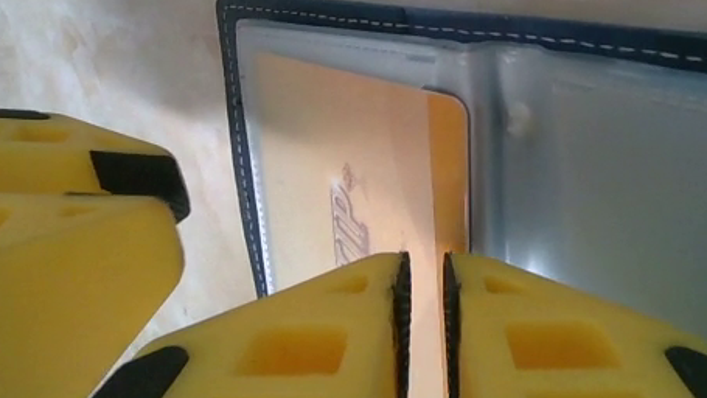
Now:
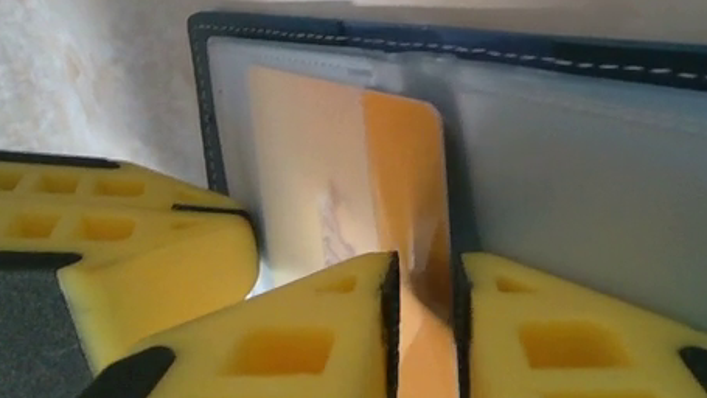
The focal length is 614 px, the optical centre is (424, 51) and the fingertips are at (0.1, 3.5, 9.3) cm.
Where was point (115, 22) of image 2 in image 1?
out of view
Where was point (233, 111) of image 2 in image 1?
[263, 97]
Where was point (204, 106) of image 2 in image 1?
[231, 88]
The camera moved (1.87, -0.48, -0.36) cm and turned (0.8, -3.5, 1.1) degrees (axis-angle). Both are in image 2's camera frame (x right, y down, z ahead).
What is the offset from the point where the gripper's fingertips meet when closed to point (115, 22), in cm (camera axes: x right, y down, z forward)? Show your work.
Match in image 1: out of view, so can't triangulate
Depth ≈ 18.9 cm
Right of the camera = (x - centre x) · depth / focal length = (115 - 424) · 18.9 / 614 = -9.5 cm
Down from the camera = (y - centre y) · depth / focal length = (22 - 51) · 18.9 / 614 = -0.9 cm
Offset = (right, down, depth) - fingertips = (-9.5, -0.9, 18.9) - (0.1, 3.5, 9.3) = (-9.6, -4.4, 9.6) cm
Between the fingers? no
